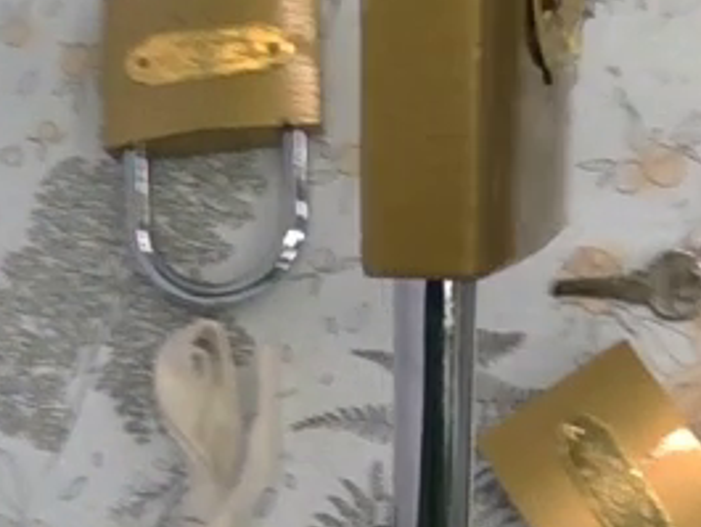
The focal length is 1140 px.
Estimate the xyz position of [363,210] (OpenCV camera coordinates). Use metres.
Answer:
(0.001, -0.004, 0.085)

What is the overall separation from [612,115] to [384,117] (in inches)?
10.34

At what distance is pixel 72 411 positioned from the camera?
1.137 ft

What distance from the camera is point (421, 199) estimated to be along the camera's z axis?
0.084 m

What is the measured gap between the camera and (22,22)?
1.263ft

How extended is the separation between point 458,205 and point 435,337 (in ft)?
0.059

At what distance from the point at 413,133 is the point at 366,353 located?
0.250 m

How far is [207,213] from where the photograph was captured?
35.4 centimetres

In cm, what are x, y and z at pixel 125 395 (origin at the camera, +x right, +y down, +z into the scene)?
(-6.6, 4.0, 34.4)

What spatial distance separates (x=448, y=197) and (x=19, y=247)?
30.1 cm

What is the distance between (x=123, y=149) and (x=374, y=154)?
11.03 inches

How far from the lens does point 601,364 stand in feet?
0.988

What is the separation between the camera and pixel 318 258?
1.122ft

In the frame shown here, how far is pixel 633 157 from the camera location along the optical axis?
32.9 centimetres

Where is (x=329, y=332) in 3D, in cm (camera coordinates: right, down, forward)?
(-0.6, 2.1, 33.5)

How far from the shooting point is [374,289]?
1.101 feet

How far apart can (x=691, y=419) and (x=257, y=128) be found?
14.9 cm

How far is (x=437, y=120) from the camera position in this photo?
0.083 m
